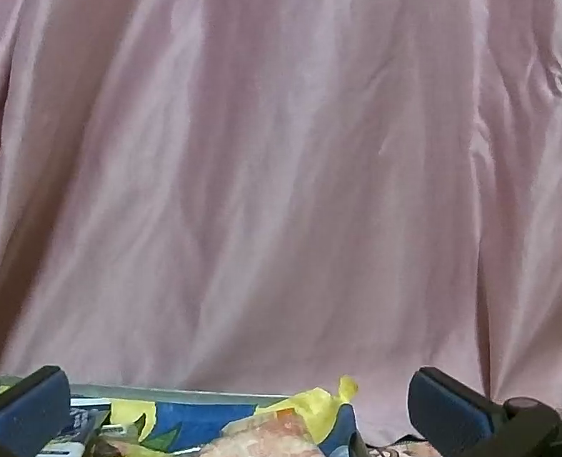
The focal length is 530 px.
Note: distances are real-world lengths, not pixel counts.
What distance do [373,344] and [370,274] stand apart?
0.275ft

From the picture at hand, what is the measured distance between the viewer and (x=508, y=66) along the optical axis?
61.9cm

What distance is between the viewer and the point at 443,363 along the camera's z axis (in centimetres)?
62.2

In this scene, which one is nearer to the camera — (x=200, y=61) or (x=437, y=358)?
(x=200, y=61)

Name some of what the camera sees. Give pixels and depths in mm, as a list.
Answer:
- yellow wrapper (318,402): 467 mm

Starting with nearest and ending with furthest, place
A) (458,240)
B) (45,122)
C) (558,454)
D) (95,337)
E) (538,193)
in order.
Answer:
(558,454), (45,122), (95,337), (538,193), (458,240)

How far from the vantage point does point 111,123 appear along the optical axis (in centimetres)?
55.2

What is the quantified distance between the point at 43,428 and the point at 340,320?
1.595 ft

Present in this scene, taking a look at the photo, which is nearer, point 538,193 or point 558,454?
point 558,454

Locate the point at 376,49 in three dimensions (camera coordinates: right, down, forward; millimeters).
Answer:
(102, -187, 528)

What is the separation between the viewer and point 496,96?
63.0 cm

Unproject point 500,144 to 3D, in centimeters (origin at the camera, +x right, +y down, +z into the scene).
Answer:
(27.8, -10.7, 62.5)

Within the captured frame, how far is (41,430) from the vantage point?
4.06 inches

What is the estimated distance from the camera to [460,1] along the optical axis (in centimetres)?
60.9

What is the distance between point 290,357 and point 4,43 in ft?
1.437

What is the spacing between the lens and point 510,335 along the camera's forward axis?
592mm

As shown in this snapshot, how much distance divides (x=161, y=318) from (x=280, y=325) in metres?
0.124

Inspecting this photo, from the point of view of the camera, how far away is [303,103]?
51.8cm
